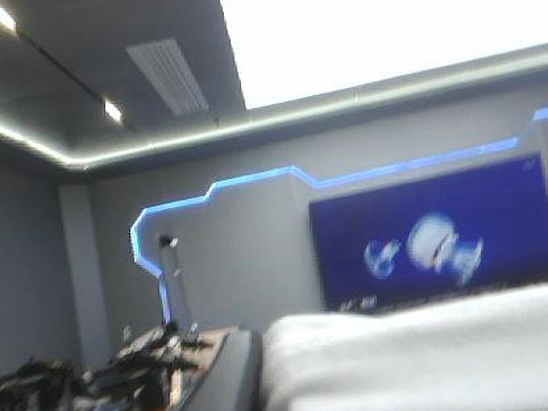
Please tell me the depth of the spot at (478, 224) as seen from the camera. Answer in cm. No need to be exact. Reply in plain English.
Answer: The depth of the spot at (478, 224) is 445 cm.
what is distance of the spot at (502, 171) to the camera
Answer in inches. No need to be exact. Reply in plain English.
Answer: The spot at (502, 171) has a depth from the camera of 178 in.
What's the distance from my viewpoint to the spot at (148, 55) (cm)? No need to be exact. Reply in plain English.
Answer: The spot at (148, 55) sits 354 cm from the camera.
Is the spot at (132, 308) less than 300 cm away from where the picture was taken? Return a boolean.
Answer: False
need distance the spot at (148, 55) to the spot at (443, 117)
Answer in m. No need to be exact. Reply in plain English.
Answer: The Euclidean distance from the spot at (148, 55) to the spot at (443, 117) measures 2.26 m.
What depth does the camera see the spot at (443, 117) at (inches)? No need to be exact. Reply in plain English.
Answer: Seen from the camera, the spot at (443, 117) lies at a depth of 187 in.
